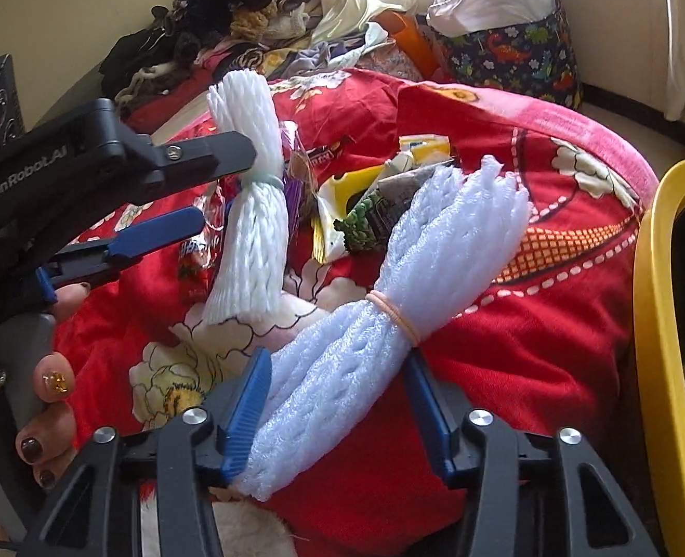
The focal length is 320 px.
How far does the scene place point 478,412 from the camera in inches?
2.94

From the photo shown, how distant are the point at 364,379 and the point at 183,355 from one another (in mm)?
137

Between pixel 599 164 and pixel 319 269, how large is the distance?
0.690 feet

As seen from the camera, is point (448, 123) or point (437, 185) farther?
point (448, 123)

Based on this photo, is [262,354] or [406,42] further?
[406,42]

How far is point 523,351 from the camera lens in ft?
0.414

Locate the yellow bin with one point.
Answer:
(662, 350)

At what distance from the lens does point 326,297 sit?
0.176 m

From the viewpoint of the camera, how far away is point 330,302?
6.79 inches

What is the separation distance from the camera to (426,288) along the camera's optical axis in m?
0.108

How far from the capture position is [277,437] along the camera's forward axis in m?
0.093

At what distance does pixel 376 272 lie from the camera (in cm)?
17.1

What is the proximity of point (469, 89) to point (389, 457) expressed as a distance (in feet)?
1.143

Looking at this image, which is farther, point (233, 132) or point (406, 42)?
point (406, 42)

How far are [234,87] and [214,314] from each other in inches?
4.73

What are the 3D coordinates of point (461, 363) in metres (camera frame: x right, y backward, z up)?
(0.052, -0.130, -0.037)

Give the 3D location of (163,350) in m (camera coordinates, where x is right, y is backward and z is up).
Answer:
(-0.121, -0.187, -0.049)

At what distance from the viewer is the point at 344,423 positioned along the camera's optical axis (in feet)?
0.323
